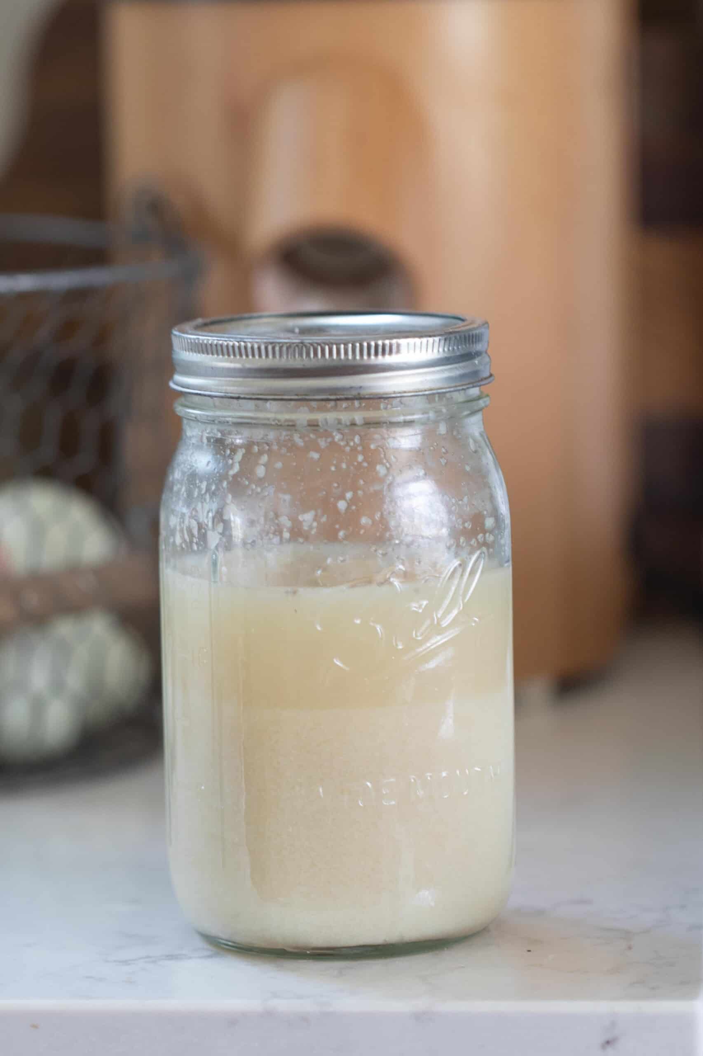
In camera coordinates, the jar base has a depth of 60.9 cm.
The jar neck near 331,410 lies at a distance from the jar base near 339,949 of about 15.4 cm.
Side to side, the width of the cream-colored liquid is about 9.7 cm.
